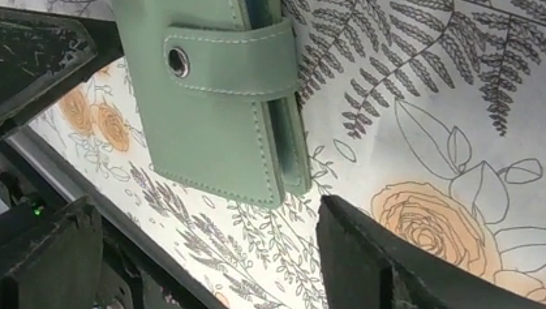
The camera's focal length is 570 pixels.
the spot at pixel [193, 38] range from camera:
169 mm
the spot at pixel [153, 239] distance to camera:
307 mm
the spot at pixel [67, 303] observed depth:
112 mm
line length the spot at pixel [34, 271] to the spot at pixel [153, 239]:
217 mm
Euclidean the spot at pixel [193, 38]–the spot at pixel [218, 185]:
58 mm
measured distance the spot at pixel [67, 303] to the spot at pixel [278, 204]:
88 mm
